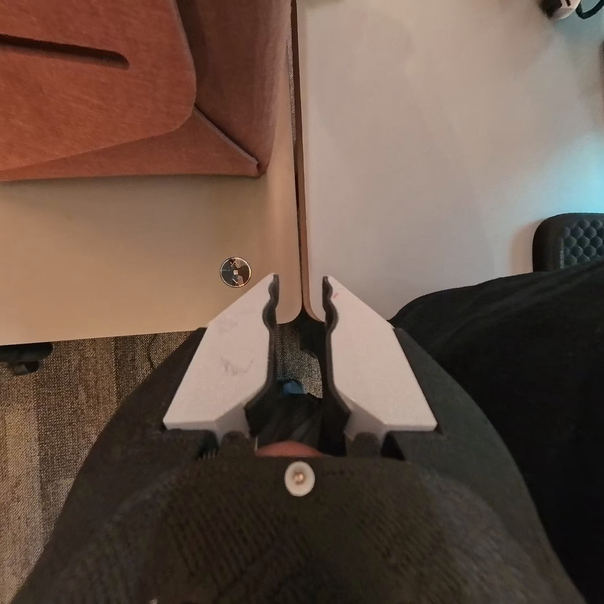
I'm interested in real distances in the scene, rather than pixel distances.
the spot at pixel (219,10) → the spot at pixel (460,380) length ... 259mm.
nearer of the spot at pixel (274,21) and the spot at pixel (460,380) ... The spot at pixel (274,21).
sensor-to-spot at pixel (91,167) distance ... 220mm.
